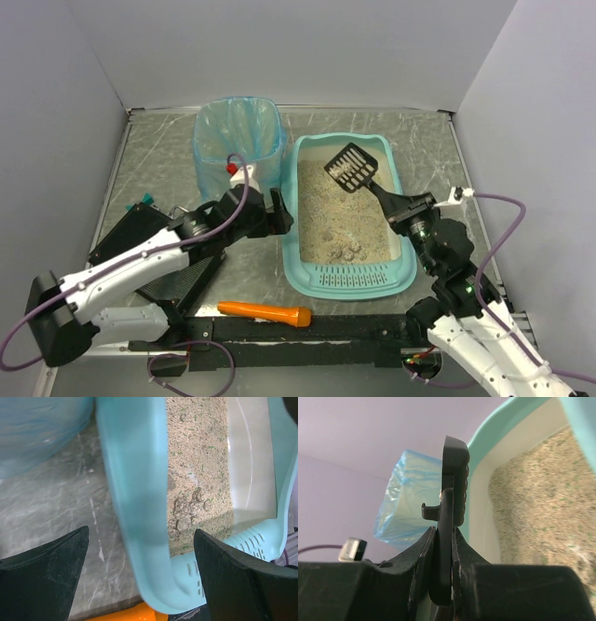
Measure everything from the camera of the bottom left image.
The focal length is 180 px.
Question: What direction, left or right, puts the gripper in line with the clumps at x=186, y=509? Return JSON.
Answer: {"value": "right"}

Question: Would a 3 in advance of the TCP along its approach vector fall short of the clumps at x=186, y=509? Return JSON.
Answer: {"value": true}

